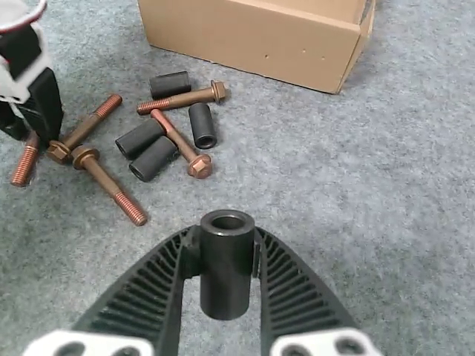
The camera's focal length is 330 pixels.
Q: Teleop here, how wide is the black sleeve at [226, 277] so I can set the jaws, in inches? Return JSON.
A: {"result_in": 0.8}
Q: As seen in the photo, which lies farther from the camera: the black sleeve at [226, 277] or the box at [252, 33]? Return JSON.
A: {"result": "box"}
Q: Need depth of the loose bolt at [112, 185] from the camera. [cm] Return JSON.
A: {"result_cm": 23.9}
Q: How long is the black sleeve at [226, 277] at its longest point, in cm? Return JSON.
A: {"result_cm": 4.2}
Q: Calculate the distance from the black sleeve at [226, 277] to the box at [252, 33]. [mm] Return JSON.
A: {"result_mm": 208}
